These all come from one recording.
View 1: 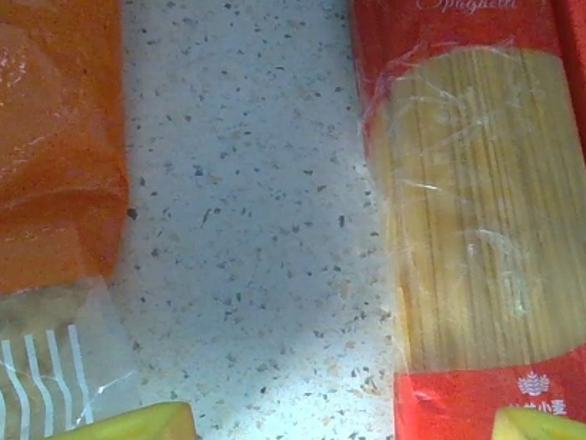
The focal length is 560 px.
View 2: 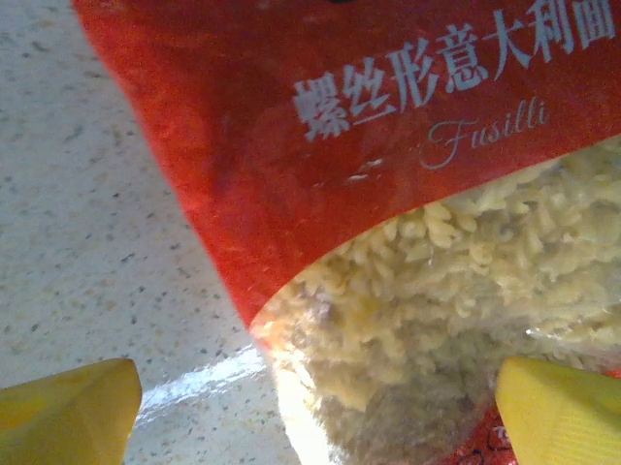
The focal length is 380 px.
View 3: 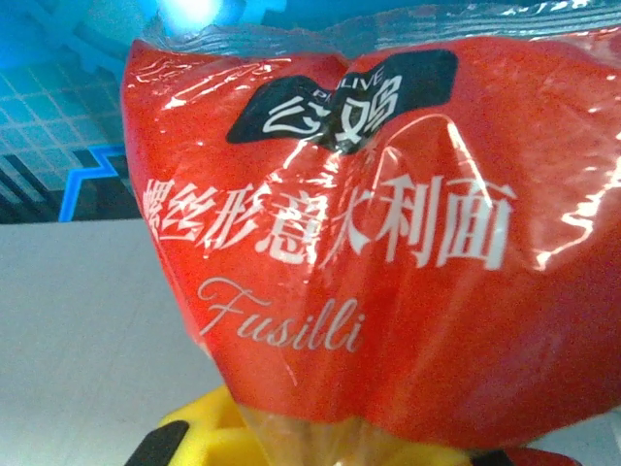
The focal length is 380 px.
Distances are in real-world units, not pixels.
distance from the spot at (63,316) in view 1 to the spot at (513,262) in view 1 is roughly 0.138 meters
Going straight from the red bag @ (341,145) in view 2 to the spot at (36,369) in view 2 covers 0.147 meters.
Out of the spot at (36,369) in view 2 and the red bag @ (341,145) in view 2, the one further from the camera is the spot at (36,369) in view 2.
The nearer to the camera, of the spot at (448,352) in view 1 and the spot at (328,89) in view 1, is the spot at (448,352) in view 1.
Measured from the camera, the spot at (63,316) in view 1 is 0.162 meters away.
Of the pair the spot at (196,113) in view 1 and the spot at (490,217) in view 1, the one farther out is the spot at (196,113) in view 1.
